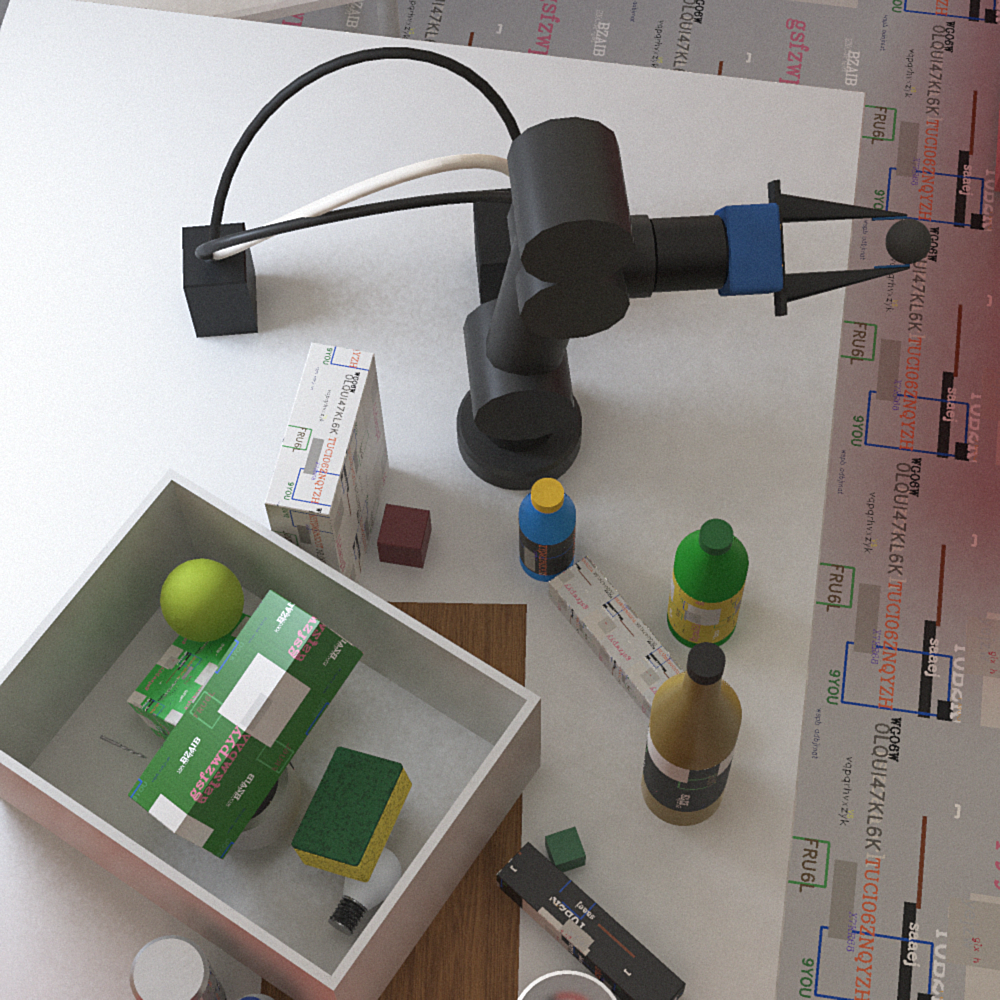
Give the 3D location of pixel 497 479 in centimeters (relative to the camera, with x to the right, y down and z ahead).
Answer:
(-0.2, -2.0, 203.8)

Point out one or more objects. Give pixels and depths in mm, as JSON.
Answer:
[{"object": "box", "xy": [331, 460], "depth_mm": 1826}, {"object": "bottle", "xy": [546, 530], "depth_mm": 1919}]

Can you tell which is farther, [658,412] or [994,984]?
[994,984]

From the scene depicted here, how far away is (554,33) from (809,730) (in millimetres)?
1196

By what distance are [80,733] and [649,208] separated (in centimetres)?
80.3

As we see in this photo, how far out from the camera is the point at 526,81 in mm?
2283

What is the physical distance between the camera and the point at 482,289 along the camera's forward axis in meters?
2.087

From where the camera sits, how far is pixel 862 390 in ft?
9.676

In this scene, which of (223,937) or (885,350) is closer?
(223,937)

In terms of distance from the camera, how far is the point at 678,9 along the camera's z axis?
326.5cm

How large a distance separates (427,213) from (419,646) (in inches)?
22.50

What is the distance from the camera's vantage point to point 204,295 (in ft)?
6.791

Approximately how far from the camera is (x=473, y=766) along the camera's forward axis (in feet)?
6.309

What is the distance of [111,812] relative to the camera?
6.260 ft

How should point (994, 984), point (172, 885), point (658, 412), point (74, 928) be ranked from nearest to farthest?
point (172, 885) → point (74, 928) → point (658, 412) → point (994, 984)

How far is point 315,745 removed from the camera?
1.934 meters

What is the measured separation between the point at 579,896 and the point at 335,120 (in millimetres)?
907

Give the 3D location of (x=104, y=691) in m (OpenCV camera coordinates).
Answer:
(-0.371, 0.180, 1.962)
